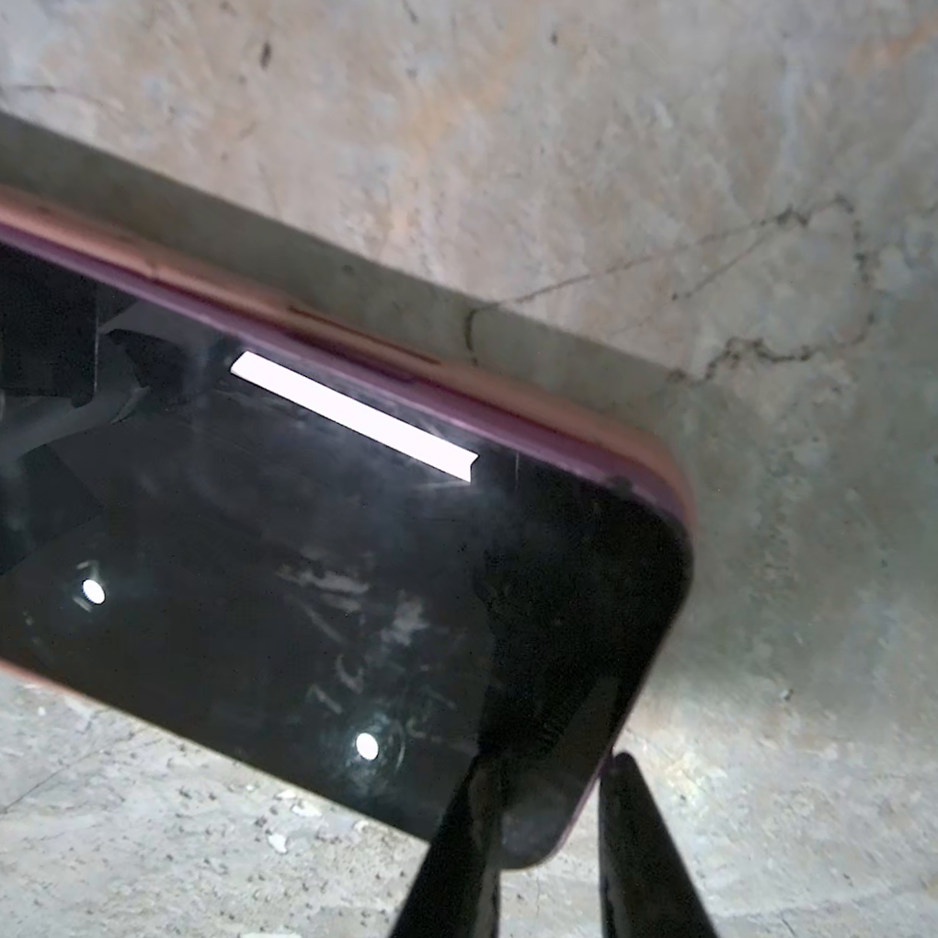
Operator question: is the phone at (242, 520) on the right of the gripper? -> No.
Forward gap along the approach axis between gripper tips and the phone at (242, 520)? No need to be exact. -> Still 1 centimetre.
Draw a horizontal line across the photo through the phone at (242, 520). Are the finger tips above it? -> No.
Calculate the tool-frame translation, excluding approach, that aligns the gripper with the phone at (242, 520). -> Go 41 mm to the left and 38 mm up.
